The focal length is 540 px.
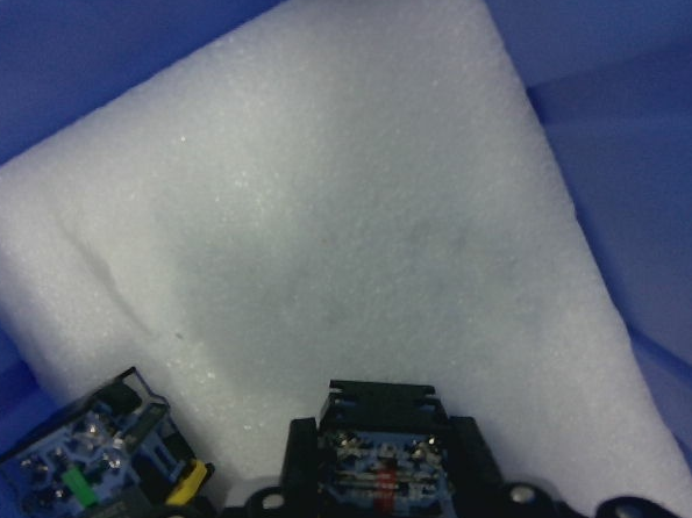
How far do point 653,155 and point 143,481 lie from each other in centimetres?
14.5

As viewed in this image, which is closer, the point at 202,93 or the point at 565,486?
the point at 202,93

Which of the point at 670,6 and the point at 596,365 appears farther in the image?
the point at 596,365

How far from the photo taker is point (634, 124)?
0.107 metres

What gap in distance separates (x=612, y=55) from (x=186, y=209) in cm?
11.3

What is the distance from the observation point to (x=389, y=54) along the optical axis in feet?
0.485

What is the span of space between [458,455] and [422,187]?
0.240 feet

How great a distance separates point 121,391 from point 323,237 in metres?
0.073

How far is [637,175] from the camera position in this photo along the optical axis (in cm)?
11.5

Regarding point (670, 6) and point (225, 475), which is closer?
point (670, 6)

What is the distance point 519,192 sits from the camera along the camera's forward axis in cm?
15.5

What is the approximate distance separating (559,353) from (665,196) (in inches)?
2.74

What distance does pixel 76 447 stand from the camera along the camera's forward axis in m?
0.142

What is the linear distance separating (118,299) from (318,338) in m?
0.061

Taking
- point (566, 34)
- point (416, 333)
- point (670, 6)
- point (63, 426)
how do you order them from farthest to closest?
point (416, 333) → point (63, 426) → point (566, 34) → point (670, 6)

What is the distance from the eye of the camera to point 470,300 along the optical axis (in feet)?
0.530

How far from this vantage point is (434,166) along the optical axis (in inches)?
6.05

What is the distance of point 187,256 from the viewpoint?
0.520 ft

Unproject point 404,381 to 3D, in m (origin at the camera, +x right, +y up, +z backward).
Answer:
(0.018, -0.038, -0.166)

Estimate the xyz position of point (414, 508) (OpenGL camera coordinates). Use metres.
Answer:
(0.018, -0.064, -0.139)

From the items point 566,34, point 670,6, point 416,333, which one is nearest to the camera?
point 670,6

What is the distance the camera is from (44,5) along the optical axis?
11.6 cm

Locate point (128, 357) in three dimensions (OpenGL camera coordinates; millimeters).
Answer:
(-67, -30, -165)
